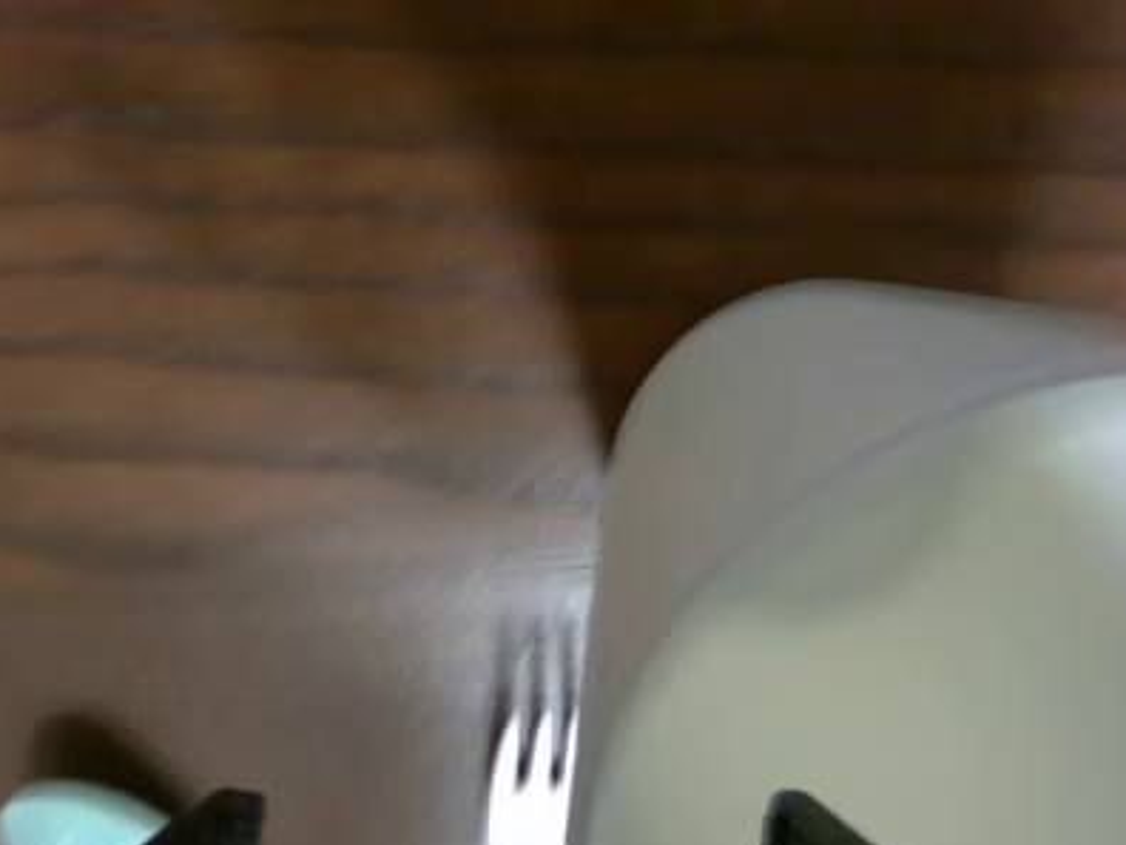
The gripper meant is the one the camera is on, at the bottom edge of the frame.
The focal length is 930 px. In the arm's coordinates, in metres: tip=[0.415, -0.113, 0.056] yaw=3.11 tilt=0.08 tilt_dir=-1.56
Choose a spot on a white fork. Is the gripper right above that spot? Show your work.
White fork: pixel (535, 752)
Spot straight below the gripper: (490, 578)
Offset right in the picture ≈ 0.009 m
Offset up in the picture ≈ -0.035 m
Picture right, in the arm's axes = (cos(yaw), sin(yaw)) = (cos(3.11), sin(3.11)) = (-1.000, 0.032)
Picture up, in the arm's axes = (-sin(yaw), cos(yaw)) = (-0.032, -1.000)
Move = offset right × picture right + offset up × picture up = 0.009 × (-1.000, 0.032) + (-0.035) × (-0.032, -1.000) = (-0.008, 0.035) m
Target = tip + move = (0.415, -0.113) + (-0.008, 0.035) = (0.407, -0.078) m
Length of the move = √((-0.008)² + 0.035²) = 0.036 m
Lined up (within 0.02 m)? 0.036 ≥ 0.02, so no
